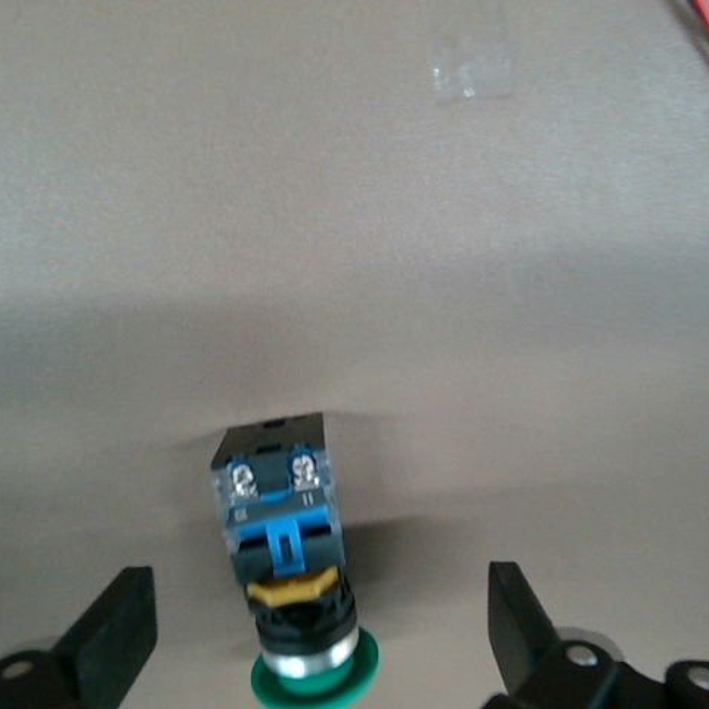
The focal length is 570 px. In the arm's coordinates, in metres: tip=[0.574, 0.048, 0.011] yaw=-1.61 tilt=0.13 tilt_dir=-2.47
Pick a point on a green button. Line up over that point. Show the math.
Green button: at (293, 567)
Spot straight below the gripper: (324, 577)
Error right in the image ≈ -0.008 m
Error up in the image ≈ 0.009 m
Image right, in the arm's axes = (cos(yaw), sin(yaw)) = (cos(-1.61), sin(-1.61)) = (-0.039, -0.999)
Image up, in the arm's axes = (-sin(yaw), cos(yaw)) = (0.999, -0.039)
Move = error right * image right + error up * image up = -0.008 * (-0.039, -0.999) + 0.009 * (0.999, -0.039) = (0.009, 0.008) m
Target = tip + move = (0.574, 0.048) + (0.009, 0.008) = (0.583, 0.056) m
Distance to move = sqrt(0.009^2 + 0.008^2) = 0.012 m
Lined up to begin with (within 0.02 m)? 0.012 < 0.02, so yes
